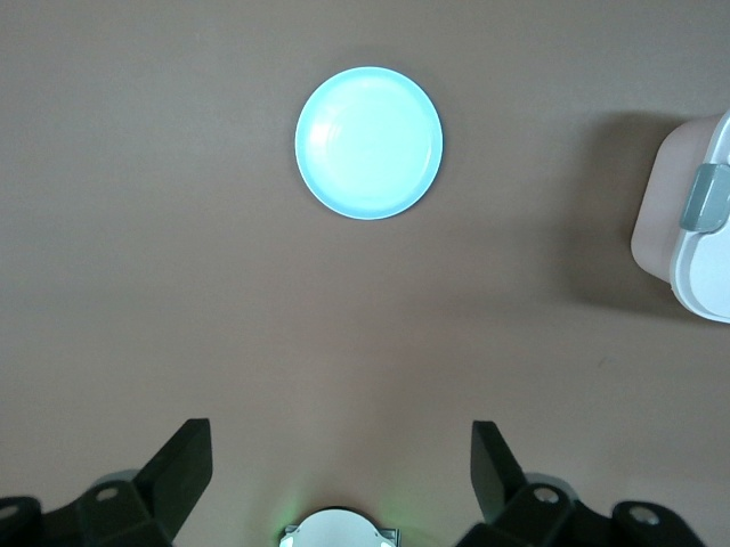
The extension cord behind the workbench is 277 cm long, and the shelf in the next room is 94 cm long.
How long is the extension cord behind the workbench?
The extension cord is 277 cm long.

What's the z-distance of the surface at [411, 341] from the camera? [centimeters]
63.0 cm

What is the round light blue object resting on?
It is resting on a flat grey-brown surface.

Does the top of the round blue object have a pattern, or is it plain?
Plain and smooth

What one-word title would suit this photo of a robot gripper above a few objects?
Robotics

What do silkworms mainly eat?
Silkworms mainly eat mulberry leaves.

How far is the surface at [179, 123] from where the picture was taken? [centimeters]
56.7 cm

